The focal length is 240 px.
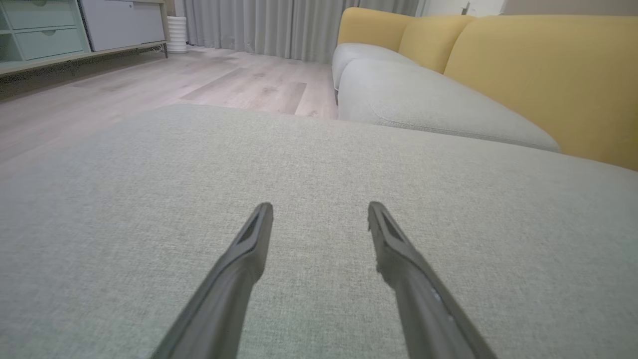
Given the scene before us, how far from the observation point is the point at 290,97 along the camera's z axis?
178.9 centimetres

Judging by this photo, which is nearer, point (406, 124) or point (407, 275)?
point (407, 275)

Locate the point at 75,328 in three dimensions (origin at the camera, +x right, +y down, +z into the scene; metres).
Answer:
(-0.135, 0.076, 0.127)

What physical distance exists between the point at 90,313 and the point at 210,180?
13.0 centimetres

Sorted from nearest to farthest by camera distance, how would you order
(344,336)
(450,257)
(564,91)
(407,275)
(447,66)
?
(407,275), (344,336), (450,257), (564,91), (447,66)

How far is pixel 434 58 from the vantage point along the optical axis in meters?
1.578

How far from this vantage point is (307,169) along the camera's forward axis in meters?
0.262

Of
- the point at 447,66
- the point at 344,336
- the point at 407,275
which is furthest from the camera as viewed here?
the point at 447,66

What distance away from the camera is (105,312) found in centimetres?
13.5

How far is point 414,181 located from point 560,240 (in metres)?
0.140

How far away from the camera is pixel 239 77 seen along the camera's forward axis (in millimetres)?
2118

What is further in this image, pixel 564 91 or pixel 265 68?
pixel 265 68

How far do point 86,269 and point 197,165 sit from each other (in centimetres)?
12.8

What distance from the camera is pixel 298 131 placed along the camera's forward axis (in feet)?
1.138

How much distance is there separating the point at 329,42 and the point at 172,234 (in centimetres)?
361.3

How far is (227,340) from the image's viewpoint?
2.43 inches

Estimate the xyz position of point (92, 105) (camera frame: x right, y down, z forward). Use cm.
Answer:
(-120.8, -45.4, 124.8)

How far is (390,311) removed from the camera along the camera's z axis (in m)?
0.153

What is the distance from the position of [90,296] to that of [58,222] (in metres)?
0.084

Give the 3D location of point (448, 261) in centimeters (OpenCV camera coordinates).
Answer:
(9.9, 5.4, 18.6)

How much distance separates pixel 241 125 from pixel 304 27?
3.420 m

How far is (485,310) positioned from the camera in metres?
0.159

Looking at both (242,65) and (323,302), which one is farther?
(242,65)
